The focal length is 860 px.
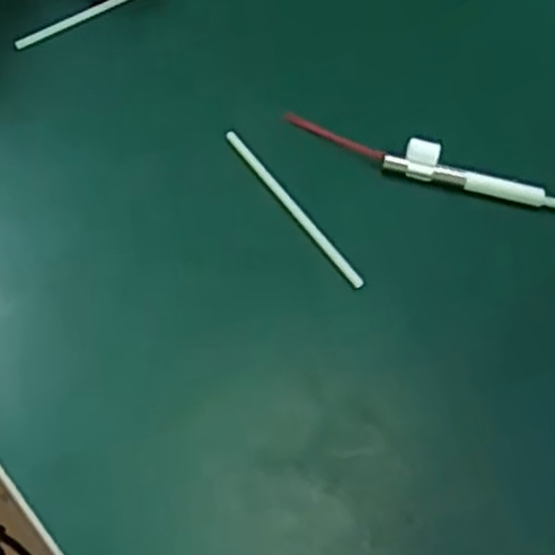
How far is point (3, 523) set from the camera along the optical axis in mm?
547

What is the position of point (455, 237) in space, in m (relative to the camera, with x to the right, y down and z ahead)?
(0.052, -0.012, 0.258)

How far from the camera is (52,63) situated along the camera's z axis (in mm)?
269

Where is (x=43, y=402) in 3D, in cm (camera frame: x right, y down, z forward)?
(-8.3, 4.4, 30.6)

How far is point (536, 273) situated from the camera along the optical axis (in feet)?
0.852

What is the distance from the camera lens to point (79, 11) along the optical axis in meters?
0.267

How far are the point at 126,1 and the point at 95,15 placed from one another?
0.045 ft

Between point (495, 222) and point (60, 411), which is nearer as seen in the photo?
point (495, 222)

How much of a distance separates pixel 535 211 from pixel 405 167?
0.125 ft

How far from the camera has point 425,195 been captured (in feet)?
0.826

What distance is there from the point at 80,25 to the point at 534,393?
182 millimetres

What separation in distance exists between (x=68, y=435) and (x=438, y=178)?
16.0 centimetres

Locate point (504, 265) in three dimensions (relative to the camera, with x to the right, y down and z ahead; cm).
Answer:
(6.6, -0.4, 26.0)

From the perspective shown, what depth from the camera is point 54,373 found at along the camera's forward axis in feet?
1.002

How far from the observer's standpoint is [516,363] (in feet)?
0.901

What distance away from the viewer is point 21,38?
0.257m

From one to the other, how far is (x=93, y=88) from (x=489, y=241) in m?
0.135

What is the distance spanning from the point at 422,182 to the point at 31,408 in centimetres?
15.9

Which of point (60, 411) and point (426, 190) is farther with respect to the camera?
point (60, 411)

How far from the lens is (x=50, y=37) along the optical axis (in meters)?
0.264
